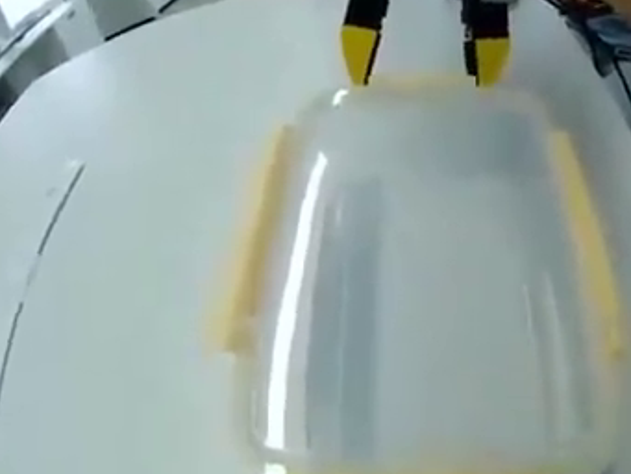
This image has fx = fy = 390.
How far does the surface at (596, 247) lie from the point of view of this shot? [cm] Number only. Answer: 12.6
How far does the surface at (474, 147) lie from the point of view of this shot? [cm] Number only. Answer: 27.1
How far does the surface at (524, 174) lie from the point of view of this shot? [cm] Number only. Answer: 24.8
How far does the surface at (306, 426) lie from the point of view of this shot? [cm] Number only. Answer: 18.3
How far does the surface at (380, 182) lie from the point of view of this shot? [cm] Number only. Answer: 26.7
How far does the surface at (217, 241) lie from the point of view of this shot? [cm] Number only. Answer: 26.9
